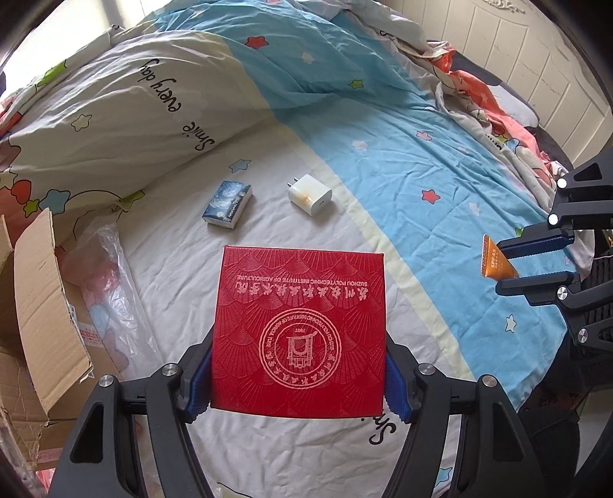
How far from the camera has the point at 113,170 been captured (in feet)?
0.864

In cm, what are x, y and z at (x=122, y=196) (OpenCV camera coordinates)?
(-29.9, -11.2, 30.9)

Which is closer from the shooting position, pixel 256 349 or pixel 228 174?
pixel 256 349

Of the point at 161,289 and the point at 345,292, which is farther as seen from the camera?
the point at 161,289

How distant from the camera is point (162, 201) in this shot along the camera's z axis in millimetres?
324

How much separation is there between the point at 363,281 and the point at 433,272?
22.7cm

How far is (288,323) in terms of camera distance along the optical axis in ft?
0.287

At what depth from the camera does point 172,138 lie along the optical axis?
0.952 ft

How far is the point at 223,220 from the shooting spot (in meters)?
0.279

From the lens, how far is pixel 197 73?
9.47 inches

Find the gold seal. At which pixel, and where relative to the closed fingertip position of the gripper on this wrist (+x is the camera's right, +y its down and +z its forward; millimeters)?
(301, 337), offset (2, -6, -45)

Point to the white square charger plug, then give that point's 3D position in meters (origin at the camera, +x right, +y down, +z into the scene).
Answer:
[309, 194], at (0.015, -0.084, 0.287)

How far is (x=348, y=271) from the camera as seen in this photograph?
94 millimetres

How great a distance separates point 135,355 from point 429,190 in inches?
18.74

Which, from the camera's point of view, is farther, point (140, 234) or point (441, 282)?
point (140, 234)

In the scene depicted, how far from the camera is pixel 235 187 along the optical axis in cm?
29.7

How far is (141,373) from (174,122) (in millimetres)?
341

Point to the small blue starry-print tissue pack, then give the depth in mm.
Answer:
(228, 204), 286 mm

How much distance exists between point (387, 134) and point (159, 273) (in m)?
0.441

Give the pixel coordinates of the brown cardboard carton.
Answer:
(38, 307)

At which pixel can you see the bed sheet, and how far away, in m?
(402,184), 0.324 m

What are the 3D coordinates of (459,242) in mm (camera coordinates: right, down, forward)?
(232, -28, 281)
